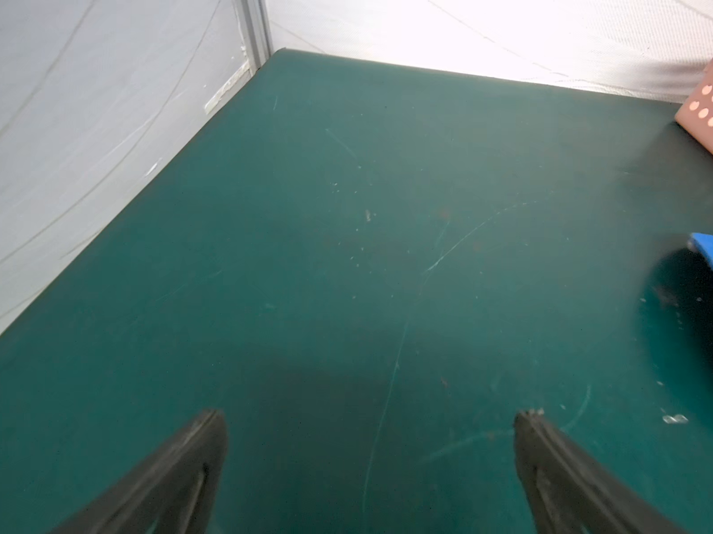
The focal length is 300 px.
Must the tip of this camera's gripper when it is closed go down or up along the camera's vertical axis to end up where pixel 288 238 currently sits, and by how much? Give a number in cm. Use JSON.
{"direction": "up", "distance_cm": 6.8}

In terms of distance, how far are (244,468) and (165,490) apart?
8.8 centimetres

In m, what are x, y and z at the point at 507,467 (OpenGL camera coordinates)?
(0.073, -0.091, -0.145)

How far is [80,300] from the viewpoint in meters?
0.201

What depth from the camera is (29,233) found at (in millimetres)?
235

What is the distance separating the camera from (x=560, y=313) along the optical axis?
190mm

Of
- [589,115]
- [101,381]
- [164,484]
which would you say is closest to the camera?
[164,484]

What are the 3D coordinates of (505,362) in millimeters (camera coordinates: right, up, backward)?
(87, -52, -173)

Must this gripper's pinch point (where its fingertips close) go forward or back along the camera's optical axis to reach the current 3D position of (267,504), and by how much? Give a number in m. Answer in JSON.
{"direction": "forward", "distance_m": 0.043}

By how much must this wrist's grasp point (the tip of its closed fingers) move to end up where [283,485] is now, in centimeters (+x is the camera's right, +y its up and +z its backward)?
(-3.8, -4.7, -4.7)

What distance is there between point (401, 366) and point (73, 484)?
6.47 inches

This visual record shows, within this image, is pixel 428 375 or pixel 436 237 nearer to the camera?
pixel 428 375

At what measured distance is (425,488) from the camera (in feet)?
0.464

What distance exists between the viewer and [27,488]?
14.6cm

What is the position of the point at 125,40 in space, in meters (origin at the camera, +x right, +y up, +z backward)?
(-0.214, 0.198, -0.281)

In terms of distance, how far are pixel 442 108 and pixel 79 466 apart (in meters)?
0.397

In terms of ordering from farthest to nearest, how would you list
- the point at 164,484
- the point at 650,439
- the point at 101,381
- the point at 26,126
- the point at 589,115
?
the point at 589,115, the point at 26,126, the point at 101,381, the point at 650,439, the point at 164,484

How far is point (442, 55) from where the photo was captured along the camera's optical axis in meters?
0.383

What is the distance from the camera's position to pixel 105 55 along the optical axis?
267 mm

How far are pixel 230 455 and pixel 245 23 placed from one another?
0.466 metres

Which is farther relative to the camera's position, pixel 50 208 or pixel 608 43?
pixel 608 43

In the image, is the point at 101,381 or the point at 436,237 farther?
the point at 436,237

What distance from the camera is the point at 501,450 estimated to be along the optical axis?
0.149m

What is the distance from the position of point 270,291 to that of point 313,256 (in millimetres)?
38

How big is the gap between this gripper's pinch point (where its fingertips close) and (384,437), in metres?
0.067

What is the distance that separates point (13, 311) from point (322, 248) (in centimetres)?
23.1

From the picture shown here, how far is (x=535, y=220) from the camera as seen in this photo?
237 millimetres
